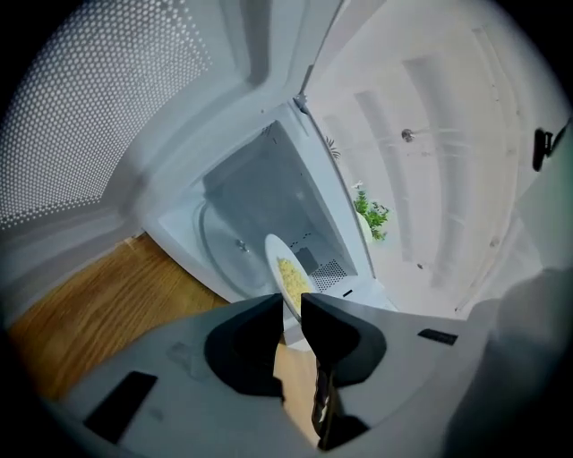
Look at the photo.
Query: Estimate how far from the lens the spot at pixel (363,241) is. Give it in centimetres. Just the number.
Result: 19.8
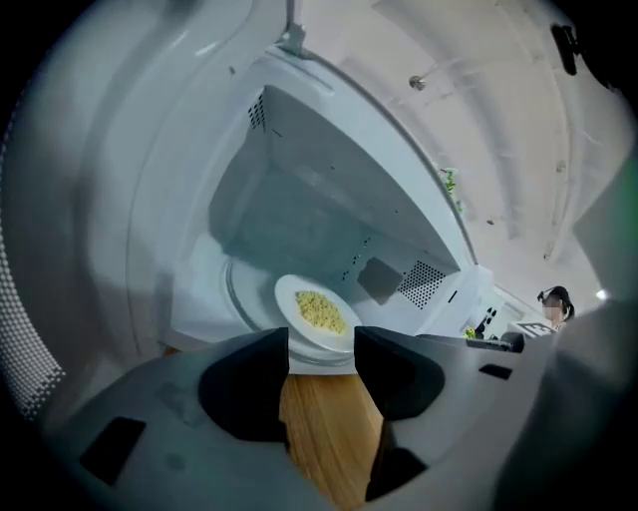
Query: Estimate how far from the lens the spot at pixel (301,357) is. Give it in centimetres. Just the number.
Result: 13.1
